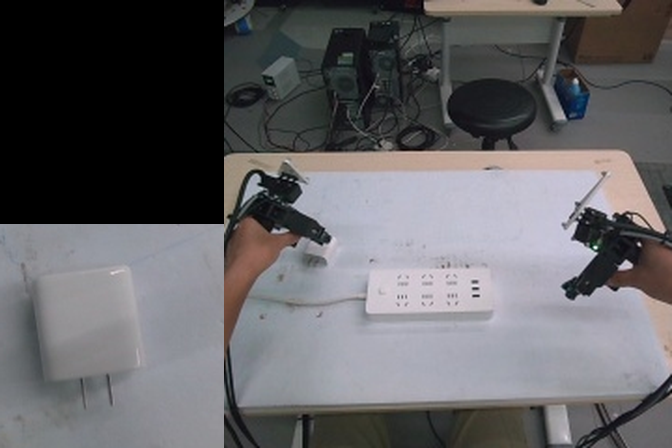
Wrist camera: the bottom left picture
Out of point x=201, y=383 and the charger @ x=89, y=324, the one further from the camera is point x=201, y=383.
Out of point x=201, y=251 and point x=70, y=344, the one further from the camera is point x=201, y=251.
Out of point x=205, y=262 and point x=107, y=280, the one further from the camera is point x=205, y=262.
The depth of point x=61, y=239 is 18.5 cm.
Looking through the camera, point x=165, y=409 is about 18.6 cm away.
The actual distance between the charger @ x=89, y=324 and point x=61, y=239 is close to 5.5 cm.
